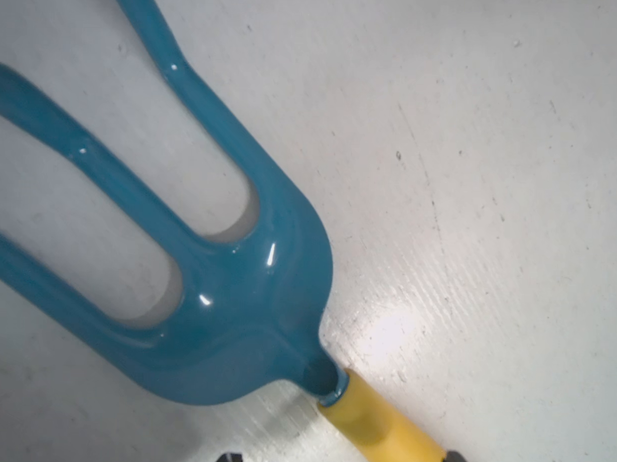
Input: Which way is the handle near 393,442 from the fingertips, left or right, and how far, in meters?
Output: right 0.025
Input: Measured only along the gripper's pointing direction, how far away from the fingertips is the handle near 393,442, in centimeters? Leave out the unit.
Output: 1.5
